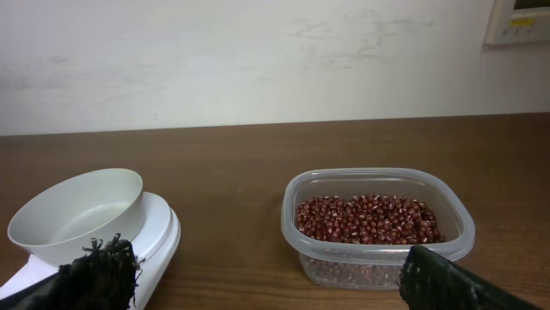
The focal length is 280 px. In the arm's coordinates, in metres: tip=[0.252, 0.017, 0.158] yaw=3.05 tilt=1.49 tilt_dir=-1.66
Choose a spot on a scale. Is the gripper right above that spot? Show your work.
Scale: pixel (155, 241)
Going straight down, the gripper lands: below the picture
Offset right in the picture ~ -0.136 m
Offset up in the picture ~ 0.144 m
Picture right, in the arm's axes = (cos(yaw), sin(yaw)) = (cos(3.05), sin(3.05)) = (-0.996, 0.091)
Picture up, in the arm's axes = (-sin(yaw), cos(yaw)) = (-0.091, -0.996)
Move = offset right * picture right + offset up * picture up = -0.136 * (-0.996, 0.091) + 0.144 * (-0.091, -0.996) = (0.122, -0.156) m
Goal = tip + move = (0.252, 0.017) + (0.122, -0.156) = (0.374, -0.139) m
Length of the move = sqrt(0.122**2 + (-0.156)**2) = 0.198 m
Lined up (within 0.02 m)? 0.198 >= 0.02, so no
